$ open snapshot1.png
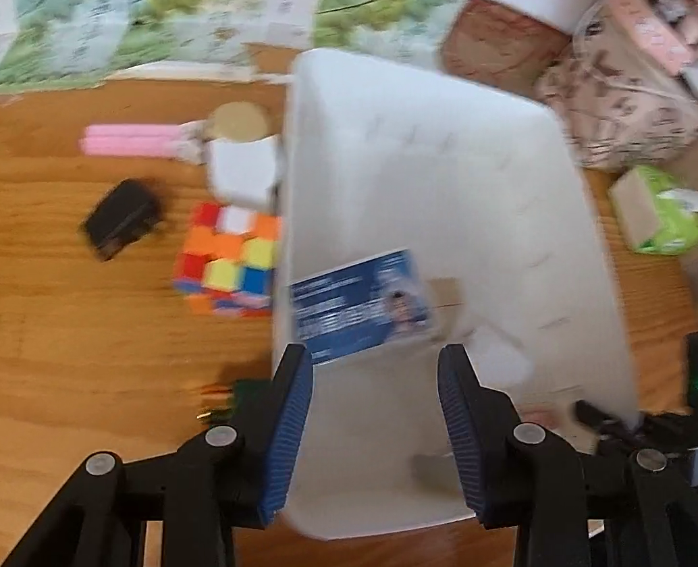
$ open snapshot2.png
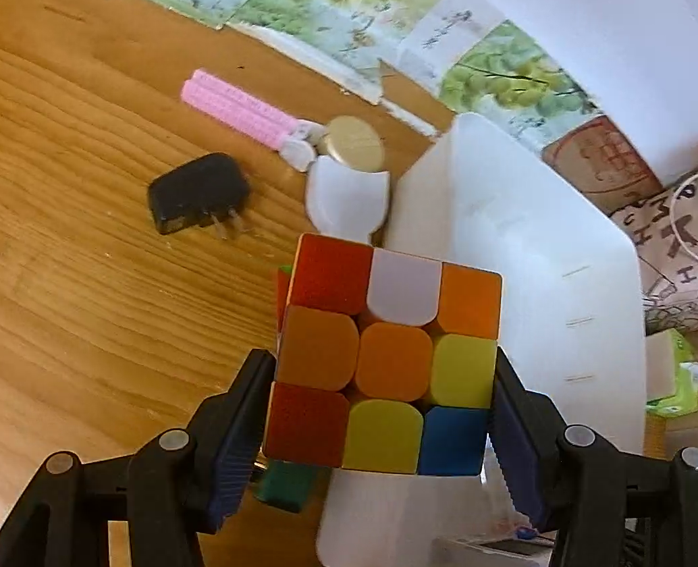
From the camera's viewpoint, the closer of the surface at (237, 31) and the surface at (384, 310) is the surface at (384, 310).
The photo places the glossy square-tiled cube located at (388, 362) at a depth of 9.8cm.
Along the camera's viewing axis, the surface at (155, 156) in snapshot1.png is 29.9cm out.
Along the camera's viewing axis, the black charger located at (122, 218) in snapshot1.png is 25.2cm out.
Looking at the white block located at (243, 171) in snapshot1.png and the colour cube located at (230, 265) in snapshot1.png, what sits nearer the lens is the colour cube.
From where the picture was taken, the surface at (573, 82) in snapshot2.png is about 34.1cm away.
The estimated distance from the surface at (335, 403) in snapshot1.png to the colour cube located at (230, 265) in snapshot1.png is 11.4cm.
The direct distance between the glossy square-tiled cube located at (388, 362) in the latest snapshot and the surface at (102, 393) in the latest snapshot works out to 17.3cm.
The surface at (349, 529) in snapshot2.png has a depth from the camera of 19.3cm.
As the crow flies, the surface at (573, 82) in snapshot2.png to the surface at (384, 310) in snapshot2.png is 38.7cm.
